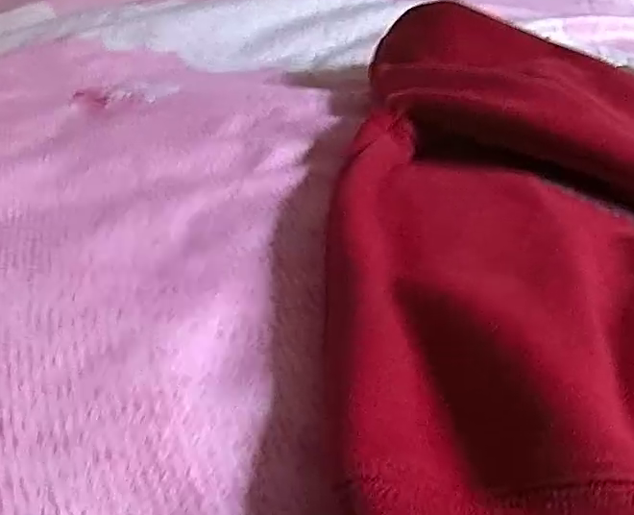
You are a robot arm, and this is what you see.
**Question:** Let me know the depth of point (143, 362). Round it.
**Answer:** Approx. 15cm.

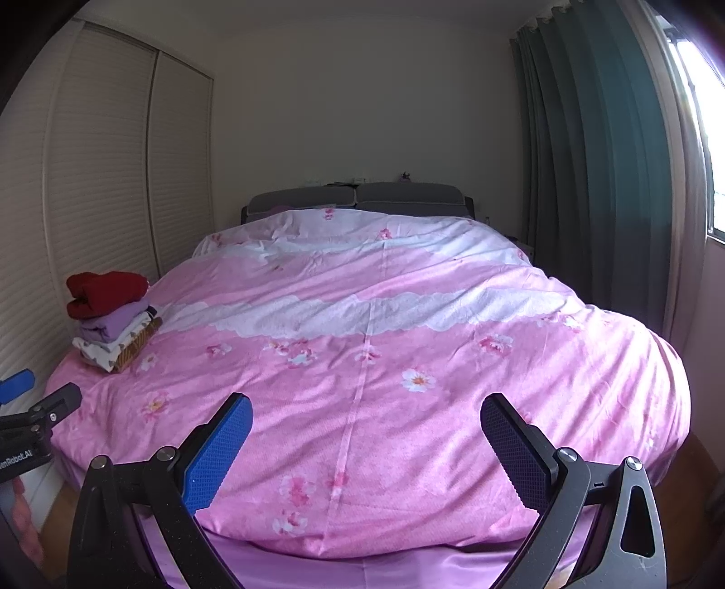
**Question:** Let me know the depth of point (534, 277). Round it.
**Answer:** Approx. 78cm.

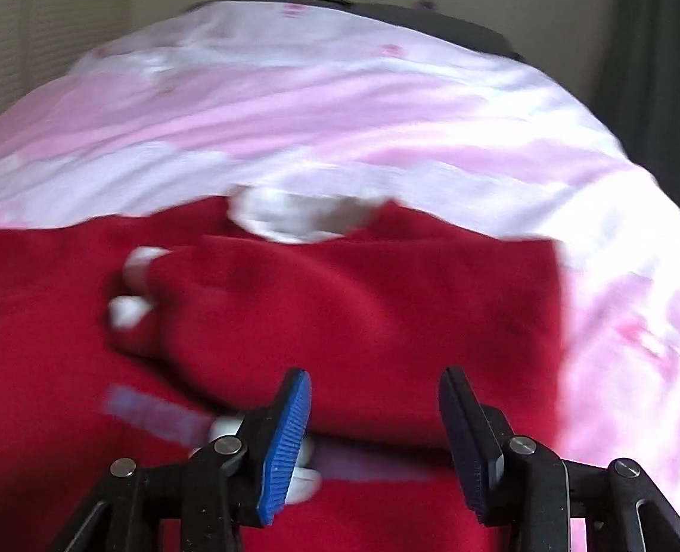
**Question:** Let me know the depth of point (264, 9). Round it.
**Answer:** Approx. 62cm.

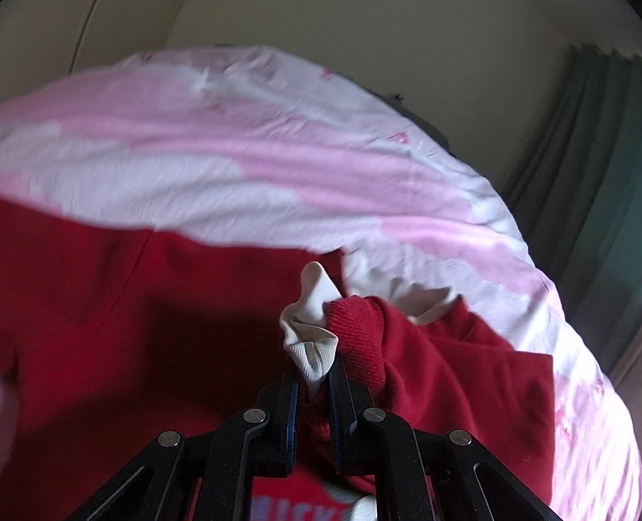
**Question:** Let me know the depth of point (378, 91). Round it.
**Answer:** Approx. 176cm.

